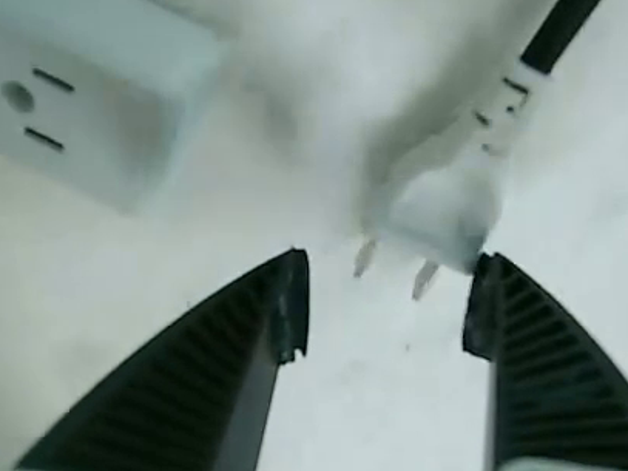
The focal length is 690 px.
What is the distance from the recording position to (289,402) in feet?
0.58

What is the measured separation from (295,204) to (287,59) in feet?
0.10

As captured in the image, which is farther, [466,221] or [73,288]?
[73,288]

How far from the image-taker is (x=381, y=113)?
11.9cm

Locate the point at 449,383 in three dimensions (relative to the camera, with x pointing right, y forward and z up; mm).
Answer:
(31, 161, -34)

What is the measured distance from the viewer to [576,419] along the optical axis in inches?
3.42

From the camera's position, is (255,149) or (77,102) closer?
(77,102)

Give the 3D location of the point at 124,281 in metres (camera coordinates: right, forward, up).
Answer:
(-0.042, 0.159, -0.010)

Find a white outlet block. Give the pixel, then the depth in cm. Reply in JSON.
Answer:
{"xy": [34, 74], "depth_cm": 10.1}

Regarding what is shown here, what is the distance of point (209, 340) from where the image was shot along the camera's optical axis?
0.10m

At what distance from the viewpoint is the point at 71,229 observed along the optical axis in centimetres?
15.1

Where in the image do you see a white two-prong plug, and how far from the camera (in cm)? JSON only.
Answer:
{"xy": [446, 196], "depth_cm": 11.7}

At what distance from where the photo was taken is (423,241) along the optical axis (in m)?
0.12

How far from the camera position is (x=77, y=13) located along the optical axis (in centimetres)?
10.1

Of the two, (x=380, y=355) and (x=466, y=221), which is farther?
(x=380, y=355)

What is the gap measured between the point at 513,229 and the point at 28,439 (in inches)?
6.15

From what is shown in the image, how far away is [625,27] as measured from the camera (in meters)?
0.10

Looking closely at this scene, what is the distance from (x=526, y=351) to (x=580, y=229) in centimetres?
3.8

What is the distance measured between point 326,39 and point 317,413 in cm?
10.1
